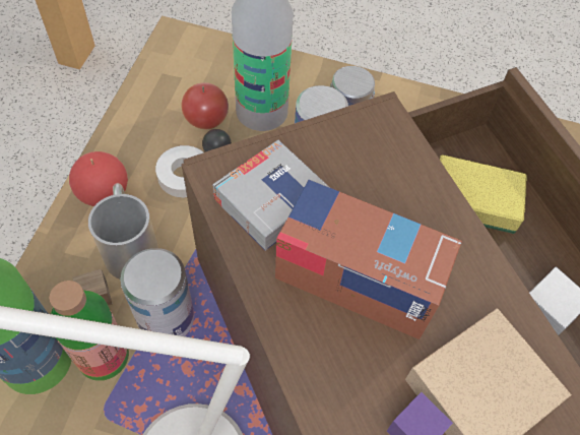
Please compute the straight-line distance between the ball located at column 215, row 139 and the bottle located at column 89, row 309. Answer in centimetres. Reply in plain English.

Approximately 32.3 cm.

Please compute the straight-line distance between the can located at column 158, row 292 and the mug located at column 119, row 227. Answer in centimetres. Reply in plain English.

Approximately 17.7 cm.

Please compute the straight-line distance between the spot at pixel column 488, row 203 and the spot at pixel column 196, row 288. Answer in centimetres. Reply in plain English.

Approximately 36.4 cm.

Please compute the straight-line distance between the spot at pixel column 539, row 214 and the spot at pixel column 551, row 190. Answer in centimetres. Reply in plain English.

Approximately 3.2 cm.

Please compute the straight-line distance between the spot at pixel column 136, row 270 and the spot at pixel column 525, row 120. Answer in centimetres. Reply in plain English.

Approximately 46.7 cm.

Which is nearer in depth, the can located at column 158, row 292 or the mug located at column 119, row 227? Reply in plain English.

The can is the nearer one.

